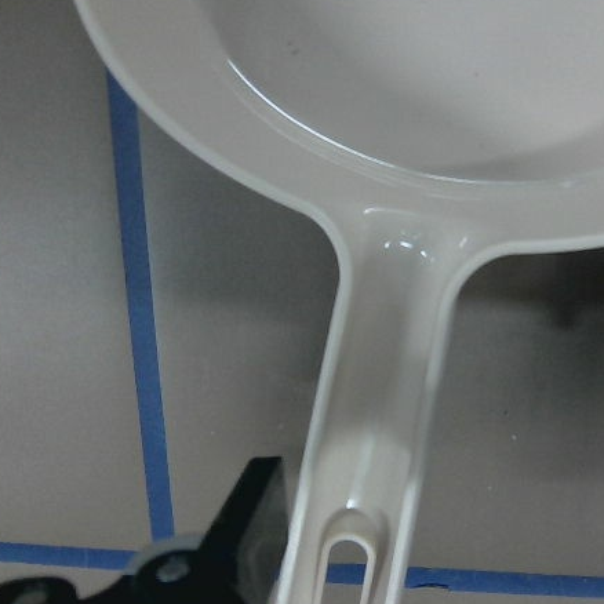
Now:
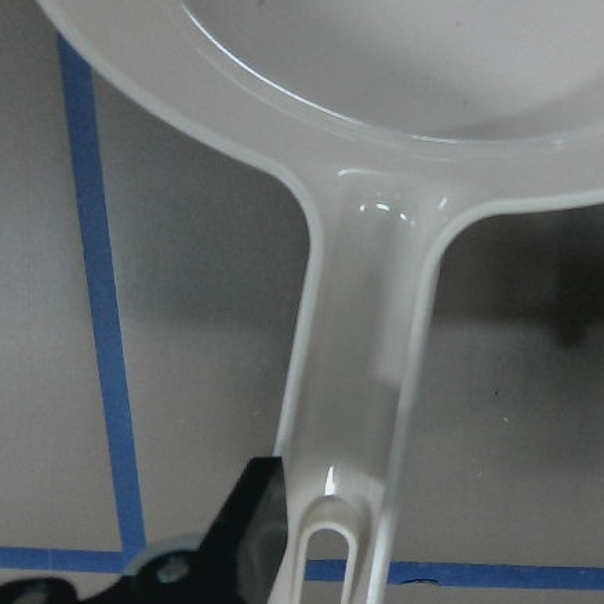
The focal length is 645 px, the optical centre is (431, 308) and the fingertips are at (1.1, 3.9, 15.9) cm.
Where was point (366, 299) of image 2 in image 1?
[389, 332]
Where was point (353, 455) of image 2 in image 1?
[373, 472]
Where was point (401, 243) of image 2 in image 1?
[422, 278]
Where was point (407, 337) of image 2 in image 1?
[426, 366]
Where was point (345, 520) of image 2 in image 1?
[365, 532]
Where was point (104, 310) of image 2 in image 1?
[141, 330]
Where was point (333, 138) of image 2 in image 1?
[360, 179]
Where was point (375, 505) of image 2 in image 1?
[392, 517]
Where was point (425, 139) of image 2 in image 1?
[445, 180]
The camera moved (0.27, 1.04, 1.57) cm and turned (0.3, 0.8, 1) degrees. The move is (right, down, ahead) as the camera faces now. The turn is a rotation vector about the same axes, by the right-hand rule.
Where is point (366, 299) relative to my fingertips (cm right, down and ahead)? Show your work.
Same point in image 1: (389, 332)
Lens distortion: small
Without the rotation = (389, 332) rotated by (-0.3, -0.8, -1) degrees = (380, 336)
Disparity in y = 336 - 299 = 37 px
Pixels from centre = 336 - 308 = 28 px
Depth = (focal length * move down - pixels from centre * move ahead) / disparity = (645 * 1.04 - 28 * 1.57) / 37 = (670.8 - 43.96) / 37 = 626.84 / 37 = 16.9 cm
Right of the camera = (x - centre x) * depth / focal length = (366 - 431) * 16.9 / 645 = -1.7 cm
Down from the camera = (y - centre y) * depth / focal length = (299 - 308) * 16.9 / 645 = -0.2 cm
Offset = (right, down, depth) - fingertips = (-1.7, -0.2, 16.9) - (1.1, 3.9, 15.9) = (-2.8, -4.1, 1.0) cm
Would the fingertips close on that exact spot? no
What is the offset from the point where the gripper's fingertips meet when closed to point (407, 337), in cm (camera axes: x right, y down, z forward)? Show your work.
Same point in image 1: (426, 366)
Lens distortion: small
Without the rotation = (426, 366) rotated by (-0.3, -0.8, -1) degrees = (418, 370)
Disparity in y = 370 - 337 = 33 px
Pixels from centre = 370 - 308 = 62 px
Depth = (focal length * move down - pixels from centre * move ahead) / disparity = (645 * 1.04 - 62 * 1.57) / 33 = (670.8 - 97.34) / 33 = 573.46 / 33 = 17.4 cm
Right of the camera = (x - centre x) * depth / focal length = (407 - 431) * 17.4 / 645 = -0.6 cm
Down from the camera = (y - centre y) * depth / focal length = (337 - 308) * 17.4 / 645 = 0.8 cm
Offset = (right, down, depth) - fingertips = (-0.6, 0.8, 17.4) - (1.1, 3.9, 15.9) = (-1.7, -3.1, 1.5) cm
Would the fingertips close on that exact spot? no
